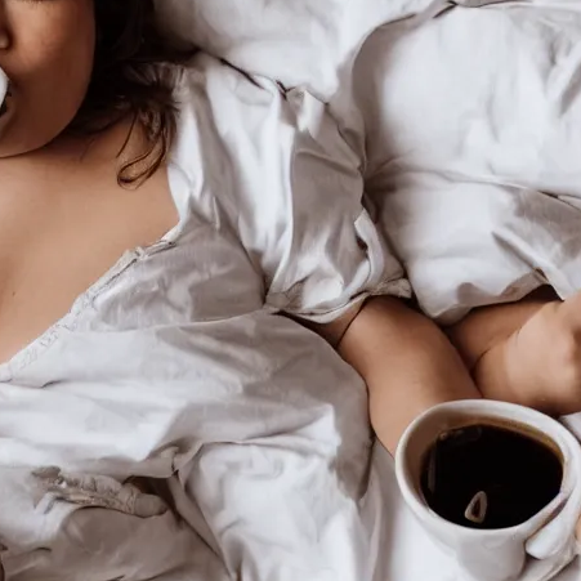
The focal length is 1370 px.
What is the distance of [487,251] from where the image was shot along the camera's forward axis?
39.0 inches

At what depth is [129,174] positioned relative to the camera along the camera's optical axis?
982mm

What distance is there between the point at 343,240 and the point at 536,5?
238mm

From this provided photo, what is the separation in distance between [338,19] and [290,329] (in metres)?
0.24

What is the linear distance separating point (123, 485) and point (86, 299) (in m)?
0.13

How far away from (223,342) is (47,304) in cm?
12

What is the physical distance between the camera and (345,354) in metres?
1.01

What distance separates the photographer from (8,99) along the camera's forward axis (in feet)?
3.00

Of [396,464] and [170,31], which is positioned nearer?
[396,464]

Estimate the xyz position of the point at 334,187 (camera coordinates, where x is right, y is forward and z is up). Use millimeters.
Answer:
(32, 998, 74)

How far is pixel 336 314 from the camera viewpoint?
100 cm

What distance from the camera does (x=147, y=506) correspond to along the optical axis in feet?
3.09

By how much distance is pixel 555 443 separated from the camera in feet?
2.67

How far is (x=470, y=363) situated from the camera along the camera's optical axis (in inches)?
40.3

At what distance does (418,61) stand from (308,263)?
18 cm

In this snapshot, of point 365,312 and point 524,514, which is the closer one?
point 524,514

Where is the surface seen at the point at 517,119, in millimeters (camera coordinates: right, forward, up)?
(167, 1019, 125)

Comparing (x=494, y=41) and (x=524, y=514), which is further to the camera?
(x=494, y=41)

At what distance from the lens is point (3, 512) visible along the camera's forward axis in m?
0.89

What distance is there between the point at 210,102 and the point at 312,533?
1.08 feet

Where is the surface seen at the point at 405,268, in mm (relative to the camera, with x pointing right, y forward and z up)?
(87, 1041, 16)
